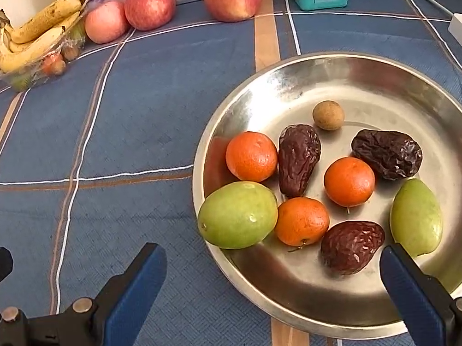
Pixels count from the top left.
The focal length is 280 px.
Question: Judging by the image, which way, down or up, should the wrinkled dark date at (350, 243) go to reach the small brown longan?
[A] down [B] up
Answer: B

Question: Depth check: is the wrinkled dark date closer to or farther from the camera than the steel plate at (383, 94) is? Select closer or farther.
[A] closer [B] farther
Answer: A

Question: If the camera stays put, does the small brown longan need to go right or left to end up horizontally centred?
[A] right [B] left
Answer: B

Question: Should the steel plate at (383, 94) go down or up in the frame in order to reach the wrinkled dark date?
[A] up [B] down
Answer: B

